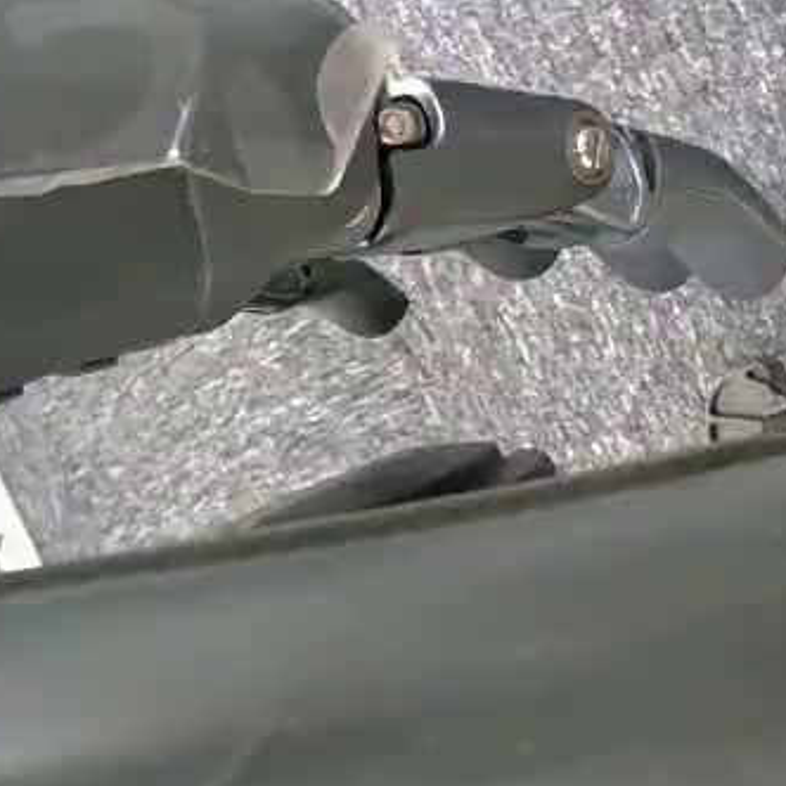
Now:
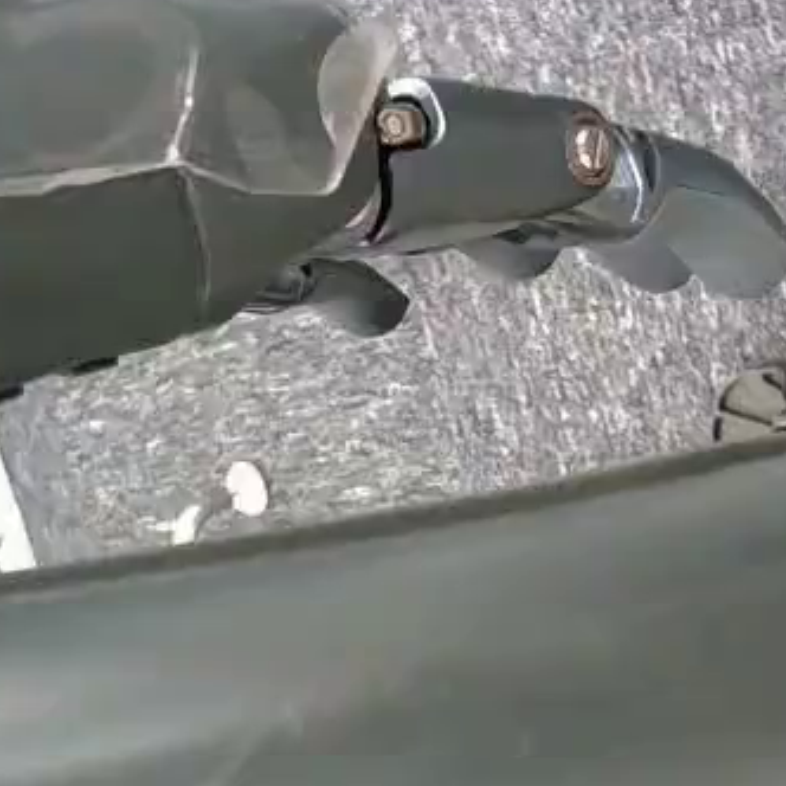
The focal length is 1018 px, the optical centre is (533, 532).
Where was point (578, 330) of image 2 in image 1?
[567, 368]
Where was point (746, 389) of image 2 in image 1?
[733, 390]
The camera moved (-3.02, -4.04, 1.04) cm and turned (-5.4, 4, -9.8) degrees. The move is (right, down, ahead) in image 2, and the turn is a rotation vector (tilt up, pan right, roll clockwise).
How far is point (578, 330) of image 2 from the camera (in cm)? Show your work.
Same point in image 1: (567, 368)
Lens distortion: small
Without the rotation = (567, 368) rotated by (5.4, -4, 9.8) degrees = (532, 271)
Shift in y = 271 - 330 = -59 px
Pixels from centre = 271 - 532 = -261 px
Depth = (focal length * move down - pixels from centre * move ahead) / shift = (1018 * (-4.04) - (-261) * 1.04) / (-59) = (-4112.72 - (-271.44)) / (-59) = -3841.28 / (-59) = 65.1 cm
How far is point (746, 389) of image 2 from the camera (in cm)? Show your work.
Same point in image 1: (733, 390)
Lens distortion: small
Without the rotation = (733, 390) rotated by (5.4, -4, 9.8) degrees = (692, 324)
Shift in y = 324 - 389 = -65 px
Pixels from centre = 324 - 532 = -208 px
Depth = (focal length * move down - pixels from centre * move ahead) / shift = (1018 * (-4.04) - (-208) * 1.04) / (-65) = (-4112.72 - (-216.32)) / (-65) = -3896.4 / (-65) = 59.9 cm
